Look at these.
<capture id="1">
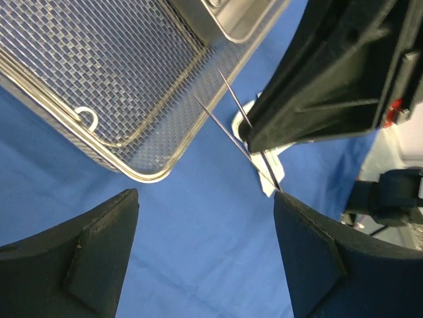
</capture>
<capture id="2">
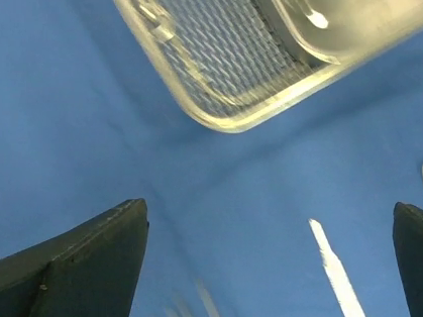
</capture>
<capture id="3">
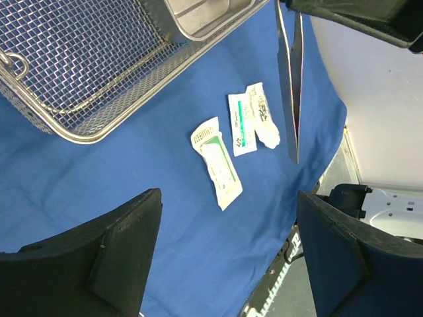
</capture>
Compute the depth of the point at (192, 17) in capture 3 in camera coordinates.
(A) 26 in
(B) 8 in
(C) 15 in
(C)

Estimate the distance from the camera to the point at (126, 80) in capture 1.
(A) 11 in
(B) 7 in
(A)

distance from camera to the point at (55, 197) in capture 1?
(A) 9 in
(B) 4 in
(A)

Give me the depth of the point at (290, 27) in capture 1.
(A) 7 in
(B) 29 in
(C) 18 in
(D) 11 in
(C)

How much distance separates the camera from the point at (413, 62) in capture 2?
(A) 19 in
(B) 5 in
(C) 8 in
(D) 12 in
(D)

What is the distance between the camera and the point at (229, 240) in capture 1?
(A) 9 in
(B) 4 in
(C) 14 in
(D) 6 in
(C)

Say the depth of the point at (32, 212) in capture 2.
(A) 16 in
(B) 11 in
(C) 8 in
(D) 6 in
(B)

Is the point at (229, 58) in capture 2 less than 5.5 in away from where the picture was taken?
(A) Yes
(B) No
(B)

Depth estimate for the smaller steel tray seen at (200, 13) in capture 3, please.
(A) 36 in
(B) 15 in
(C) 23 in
(B)

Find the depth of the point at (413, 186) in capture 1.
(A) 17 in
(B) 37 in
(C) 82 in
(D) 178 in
(A)

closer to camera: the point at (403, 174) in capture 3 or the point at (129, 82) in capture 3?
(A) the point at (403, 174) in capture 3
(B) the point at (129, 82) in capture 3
(B)

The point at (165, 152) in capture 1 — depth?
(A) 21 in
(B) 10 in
(B)

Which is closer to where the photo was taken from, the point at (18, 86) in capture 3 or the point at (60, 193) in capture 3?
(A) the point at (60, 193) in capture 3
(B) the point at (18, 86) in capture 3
(B)

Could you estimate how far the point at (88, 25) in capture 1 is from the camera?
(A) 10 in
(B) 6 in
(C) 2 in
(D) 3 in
(A)

